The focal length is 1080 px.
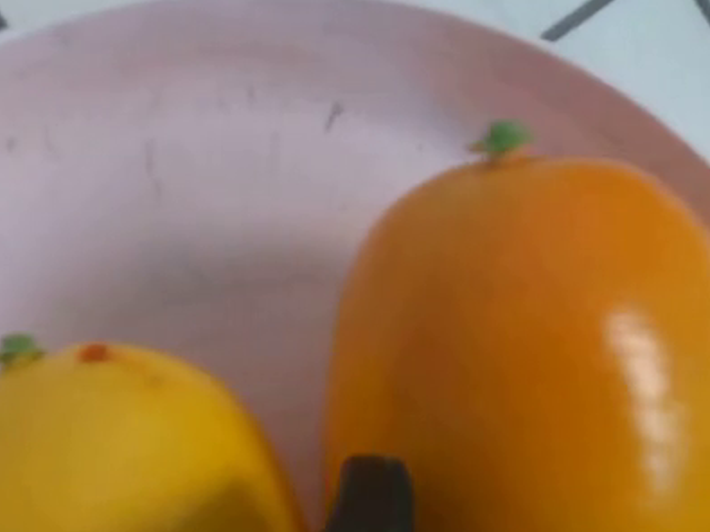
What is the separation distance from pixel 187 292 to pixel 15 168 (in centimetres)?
3.2

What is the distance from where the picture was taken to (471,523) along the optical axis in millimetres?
109

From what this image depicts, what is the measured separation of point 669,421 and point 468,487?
0.83 inches

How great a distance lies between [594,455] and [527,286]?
19 millimetres

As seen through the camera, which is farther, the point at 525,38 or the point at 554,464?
the point at 525,38

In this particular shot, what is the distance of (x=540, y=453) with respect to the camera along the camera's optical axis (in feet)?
0.35

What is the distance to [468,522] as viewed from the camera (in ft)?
0.36

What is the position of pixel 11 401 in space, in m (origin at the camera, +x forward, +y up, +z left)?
(0.127, -0.016, 0.040)

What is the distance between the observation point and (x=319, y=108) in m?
0.17

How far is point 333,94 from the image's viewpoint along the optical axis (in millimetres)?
170

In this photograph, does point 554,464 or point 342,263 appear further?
point 342,263

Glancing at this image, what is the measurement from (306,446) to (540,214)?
0.07 m

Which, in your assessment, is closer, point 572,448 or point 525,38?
point 572,448

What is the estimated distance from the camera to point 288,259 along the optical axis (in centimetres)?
17.3

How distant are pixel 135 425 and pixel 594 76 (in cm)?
8.9

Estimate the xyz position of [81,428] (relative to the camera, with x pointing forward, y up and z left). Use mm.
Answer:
(124, -19, 31)

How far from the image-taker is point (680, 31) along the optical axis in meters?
0.18

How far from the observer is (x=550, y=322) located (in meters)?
0.11

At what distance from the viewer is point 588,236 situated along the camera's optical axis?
0.12 metres

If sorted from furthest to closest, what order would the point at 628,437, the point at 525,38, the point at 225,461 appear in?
1. the point at 525,38
2. the point at 225,461
3. the point at 628,437

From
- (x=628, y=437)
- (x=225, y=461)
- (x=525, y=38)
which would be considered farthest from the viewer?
(x=525, y=38)

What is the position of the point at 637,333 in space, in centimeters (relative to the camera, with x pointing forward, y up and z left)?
(11.1, -0.7, -2.9)
